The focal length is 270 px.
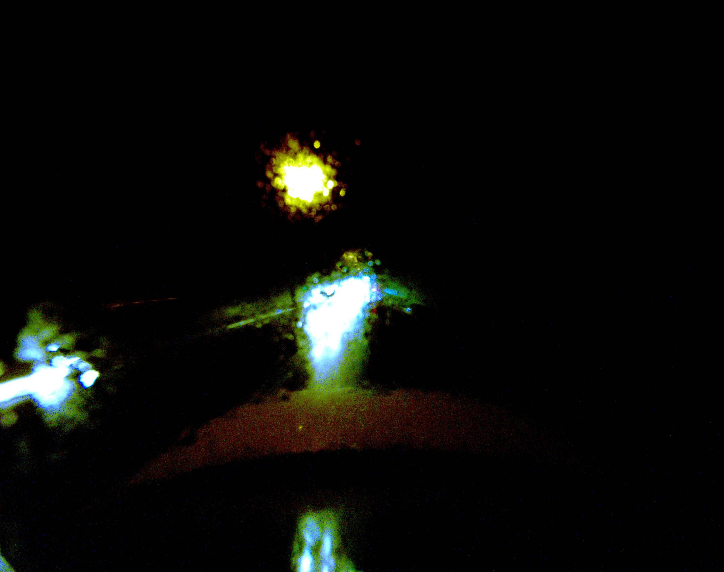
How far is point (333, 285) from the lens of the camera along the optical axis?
21.7 m

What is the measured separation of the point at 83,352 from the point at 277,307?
54.5 feet

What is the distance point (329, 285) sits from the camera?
2171cm

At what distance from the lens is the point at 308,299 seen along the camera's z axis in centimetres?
2132

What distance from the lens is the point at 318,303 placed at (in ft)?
70.1

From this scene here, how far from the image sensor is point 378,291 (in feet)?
130

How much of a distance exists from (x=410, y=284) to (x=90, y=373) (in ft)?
75.3

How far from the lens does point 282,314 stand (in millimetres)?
15424

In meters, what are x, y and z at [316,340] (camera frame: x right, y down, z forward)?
(-1.42, 1.55, 7.65)

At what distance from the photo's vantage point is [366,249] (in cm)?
2747

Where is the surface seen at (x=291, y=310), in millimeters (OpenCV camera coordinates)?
(-4899, 1667, 17520)

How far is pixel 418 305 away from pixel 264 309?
9.98m

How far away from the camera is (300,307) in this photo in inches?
783

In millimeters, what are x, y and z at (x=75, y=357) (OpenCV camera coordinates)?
(-2802, 699, 2606)

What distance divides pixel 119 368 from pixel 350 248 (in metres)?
22.4

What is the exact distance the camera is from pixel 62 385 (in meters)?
2.45

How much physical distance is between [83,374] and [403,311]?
1417 cm
